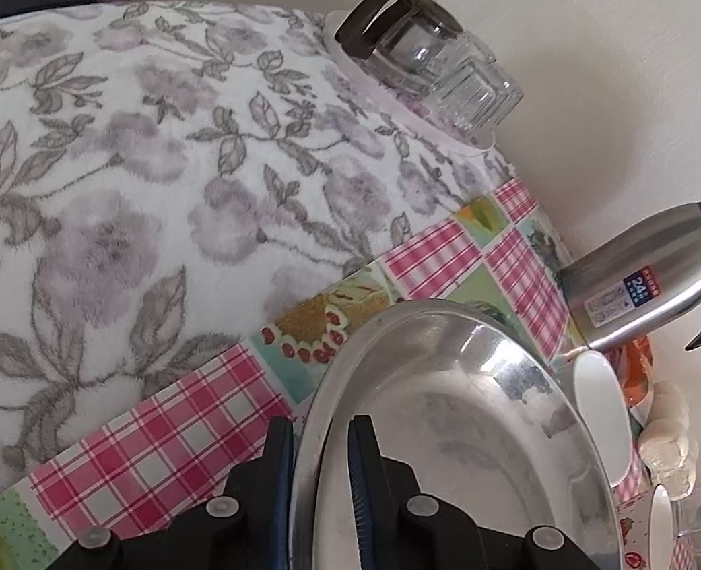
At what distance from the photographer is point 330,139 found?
0.331 meters

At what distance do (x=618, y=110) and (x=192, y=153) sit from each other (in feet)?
1.846

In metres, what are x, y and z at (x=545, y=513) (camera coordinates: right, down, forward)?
(0.115, 0.127, 0.192)

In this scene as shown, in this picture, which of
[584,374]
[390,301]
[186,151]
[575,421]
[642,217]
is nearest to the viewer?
[575,421]

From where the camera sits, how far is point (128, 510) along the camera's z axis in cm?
12.9

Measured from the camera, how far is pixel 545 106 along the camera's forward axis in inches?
20.85

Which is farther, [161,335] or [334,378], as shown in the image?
[161,335]

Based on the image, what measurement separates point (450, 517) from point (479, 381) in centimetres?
13.6

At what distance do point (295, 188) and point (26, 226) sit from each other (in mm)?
173

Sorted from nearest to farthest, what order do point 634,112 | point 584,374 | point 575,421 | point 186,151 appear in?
point 575,421 < point 186,151 < point 584,374 < point 634,112

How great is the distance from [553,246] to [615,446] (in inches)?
11.90

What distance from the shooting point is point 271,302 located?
0.727ft

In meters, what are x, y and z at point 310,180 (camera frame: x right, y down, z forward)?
(-0.028, -0.075, 0.289)

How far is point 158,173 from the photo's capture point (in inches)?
8.63

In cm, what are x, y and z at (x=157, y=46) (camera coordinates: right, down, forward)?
(-15.4, -20.3, 27.5)

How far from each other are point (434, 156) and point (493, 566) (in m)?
0.415

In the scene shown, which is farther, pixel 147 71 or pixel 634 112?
pixel 634 112

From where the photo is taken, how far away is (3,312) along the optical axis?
5.33 inches

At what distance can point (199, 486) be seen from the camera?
0.151 m

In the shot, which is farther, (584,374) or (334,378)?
(584,374)

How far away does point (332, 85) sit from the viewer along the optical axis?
38.4cm

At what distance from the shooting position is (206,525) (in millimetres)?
68

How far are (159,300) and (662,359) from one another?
0.709 metres
